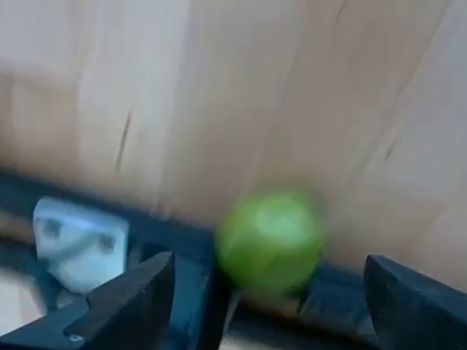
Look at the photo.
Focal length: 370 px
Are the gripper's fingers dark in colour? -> Yes, the gripper's fingers are black or dark grey.
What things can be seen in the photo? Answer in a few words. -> Round green object, white piece with two dark spots, dark rail or edge, light wooden surface, dark gripper fingers
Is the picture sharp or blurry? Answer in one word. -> Blurry
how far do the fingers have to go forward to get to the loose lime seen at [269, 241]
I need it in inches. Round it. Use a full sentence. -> The forward offset of the loose lime seen at [269, 241] from the gripper's fingertips along the tool axis is 2 inches.
